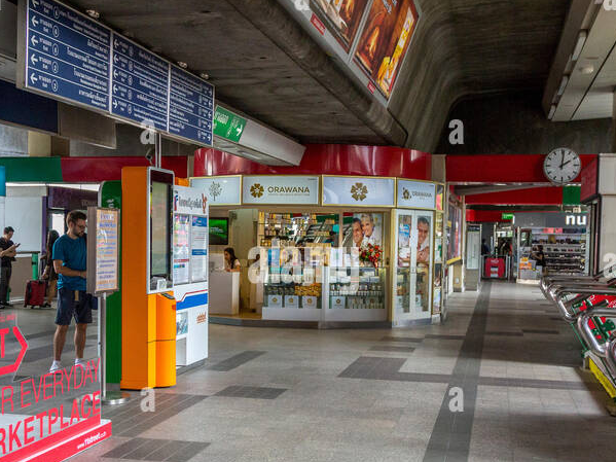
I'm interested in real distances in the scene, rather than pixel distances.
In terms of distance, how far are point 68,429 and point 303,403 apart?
2.46 m

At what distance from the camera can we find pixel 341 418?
704cm

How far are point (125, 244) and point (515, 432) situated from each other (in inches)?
161

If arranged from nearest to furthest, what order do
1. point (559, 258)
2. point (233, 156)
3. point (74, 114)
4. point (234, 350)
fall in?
point (74, 114) < point (234, 350) < point (233, 156) < point (559, 258)

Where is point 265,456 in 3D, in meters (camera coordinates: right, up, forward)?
(-0.30, -1.60, 5.74)

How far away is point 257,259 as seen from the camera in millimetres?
15441

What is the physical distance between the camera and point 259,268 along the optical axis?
15433mm

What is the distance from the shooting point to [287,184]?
47.7 ft

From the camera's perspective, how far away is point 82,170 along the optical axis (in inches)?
668

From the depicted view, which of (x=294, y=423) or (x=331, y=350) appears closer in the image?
(x=294, y=423)

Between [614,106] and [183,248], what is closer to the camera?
[183,248]

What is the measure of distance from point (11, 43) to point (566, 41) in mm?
7827

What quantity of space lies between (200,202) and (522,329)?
767cm

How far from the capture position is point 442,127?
19.4 metres

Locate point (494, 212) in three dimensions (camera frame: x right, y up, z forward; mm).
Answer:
(7393, 684, 33222)

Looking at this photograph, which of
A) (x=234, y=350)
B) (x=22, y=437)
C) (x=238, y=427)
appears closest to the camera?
(x=22, y=437)

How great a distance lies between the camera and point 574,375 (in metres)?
9.78

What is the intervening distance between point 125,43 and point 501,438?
459 centimetres

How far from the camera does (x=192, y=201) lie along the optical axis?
940 centimetres

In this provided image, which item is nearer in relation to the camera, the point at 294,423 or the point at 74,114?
the point at 294,423

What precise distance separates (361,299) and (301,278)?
1.15m

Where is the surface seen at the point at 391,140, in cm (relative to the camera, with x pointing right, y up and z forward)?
(141, 150, 1424)

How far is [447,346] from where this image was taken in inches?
487
